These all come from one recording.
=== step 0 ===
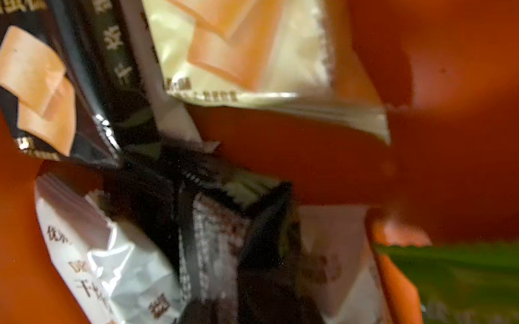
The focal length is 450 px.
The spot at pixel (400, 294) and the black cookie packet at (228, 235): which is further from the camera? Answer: spot at pixel (400, 294)
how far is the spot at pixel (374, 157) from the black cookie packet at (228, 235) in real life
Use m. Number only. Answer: 0.037
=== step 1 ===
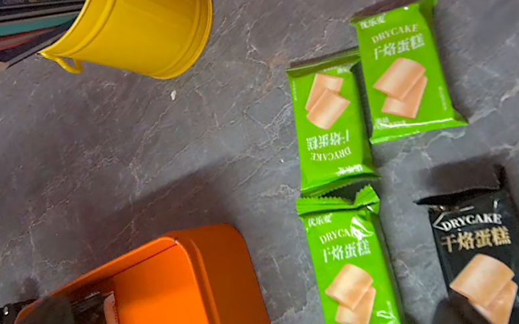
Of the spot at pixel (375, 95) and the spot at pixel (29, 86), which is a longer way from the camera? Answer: spot at pixel (29, 86)
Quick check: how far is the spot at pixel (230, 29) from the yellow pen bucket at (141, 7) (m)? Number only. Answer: 0.078
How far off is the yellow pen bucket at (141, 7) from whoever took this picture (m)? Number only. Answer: 0.282
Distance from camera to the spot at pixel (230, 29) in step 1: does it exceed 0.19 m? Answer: yes
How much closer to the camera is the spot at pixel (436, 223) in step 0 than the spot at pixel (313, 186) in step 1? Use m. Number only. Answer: 0.187
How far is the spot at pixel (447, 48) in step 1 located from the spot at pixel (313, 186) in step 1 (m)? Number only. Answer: 0.113
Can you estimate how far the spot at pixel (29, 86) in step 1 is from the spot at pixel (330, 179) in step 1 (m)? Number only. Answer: 0.356
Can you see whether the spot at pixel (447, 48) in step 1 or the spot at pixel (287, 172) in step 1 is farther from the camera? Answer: spot at pixel (287, 172) in step 1
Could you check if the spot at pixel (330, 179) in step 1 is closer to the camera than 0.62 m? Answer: yes
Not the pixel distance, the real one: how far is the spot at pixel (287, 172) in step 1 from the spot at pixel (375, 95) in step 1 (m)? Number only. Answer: 0.080
